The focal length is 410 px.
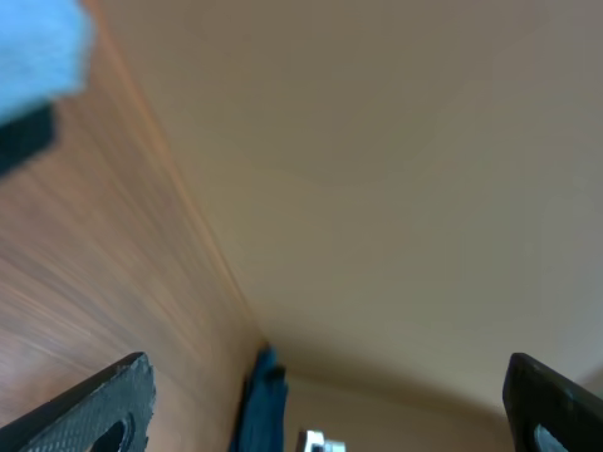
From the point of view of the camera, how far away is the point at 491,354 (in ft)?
2.727

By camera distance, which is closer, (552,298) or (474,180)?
(474,180)

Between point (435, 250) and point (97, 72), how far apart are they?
48.0 cm

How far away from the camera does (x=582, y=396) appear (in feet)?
0.217

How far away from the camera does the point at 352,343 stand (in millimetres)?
917

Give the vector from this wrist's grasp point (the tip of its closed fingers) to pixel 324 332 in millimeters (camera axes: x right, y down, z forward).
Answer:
(46, 202, 811)

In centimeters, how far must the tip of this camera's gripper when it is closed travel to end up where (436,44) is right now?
35.3

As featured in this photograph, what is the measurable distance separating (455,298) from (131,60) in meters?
0.593

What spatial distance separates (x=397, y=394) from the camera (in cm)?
111.6

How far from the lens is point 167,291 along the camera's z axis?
1.862 feet

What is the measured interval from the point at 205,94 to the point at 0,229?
0.785 feet

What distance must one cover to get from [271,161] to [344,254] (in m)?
0.213

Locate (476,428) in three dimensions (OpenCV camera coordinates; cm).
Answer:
(49.8, 57.7, 111.4)

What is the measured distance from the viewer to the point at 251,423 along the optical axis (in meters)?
0.880

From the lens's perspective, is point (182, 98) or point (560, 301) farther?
point (560, 301)

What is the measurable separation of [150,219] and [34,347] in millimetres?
195

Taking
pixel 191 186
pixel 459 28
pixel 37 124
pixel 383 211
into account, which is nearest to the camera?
pixel 37 124

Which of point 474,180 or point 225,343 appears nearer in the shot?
point 474,180

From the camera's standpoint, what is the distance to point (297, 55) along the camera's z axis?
0.403m

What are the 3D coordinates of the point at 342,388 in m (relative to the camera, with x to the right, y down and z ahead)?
(0.119, 0.471, 1.171)

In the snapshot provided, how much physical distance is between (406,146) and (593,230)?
28.1 cm

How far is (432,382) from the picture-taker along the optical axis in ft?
3.276

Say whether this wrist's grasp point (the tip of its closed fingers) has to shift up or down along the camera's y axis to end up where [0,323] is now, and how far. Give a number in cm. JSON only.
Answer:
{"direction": "down", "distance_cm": 4.1}

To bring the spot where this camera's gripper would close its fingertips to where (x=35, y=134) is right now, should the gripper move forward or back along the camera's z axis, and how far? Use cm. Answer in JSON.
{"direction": "forward", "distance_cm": 20.4}

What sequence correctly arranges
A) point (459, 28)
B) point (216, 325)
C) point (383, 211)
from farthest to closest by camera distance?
point (216, 325) > point (383, 211) > point (459, 28)

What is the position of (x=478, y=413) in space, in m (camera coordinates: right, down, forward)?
(0.504, 0.537, 1.120)

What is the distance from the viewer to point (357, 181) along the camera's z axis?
0.524 meters
